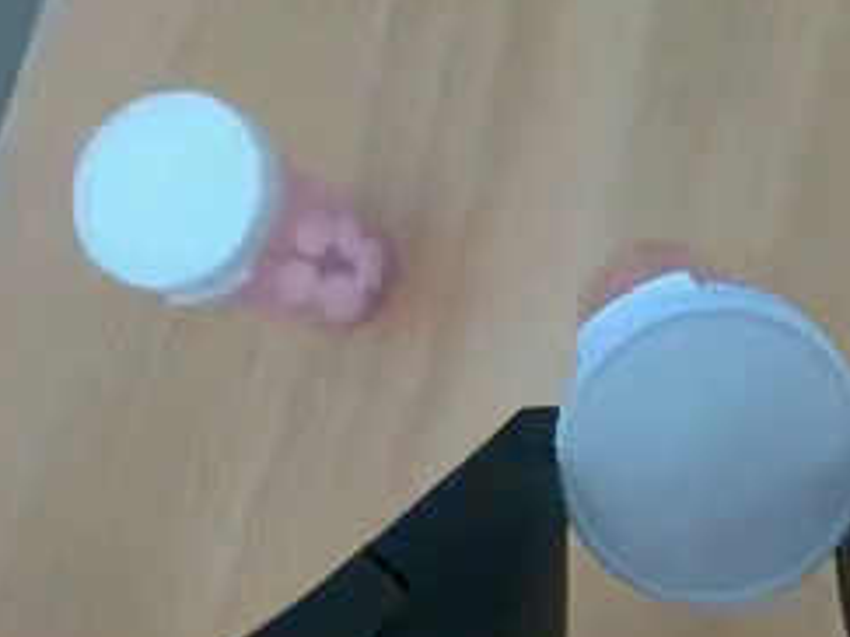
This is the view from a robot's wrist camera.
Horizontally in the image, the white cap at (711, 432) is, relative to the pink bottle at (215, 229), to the right.
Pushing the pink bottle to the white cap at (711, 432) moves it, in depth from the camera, closer
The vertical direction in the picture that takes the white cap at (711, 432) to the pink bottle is up.
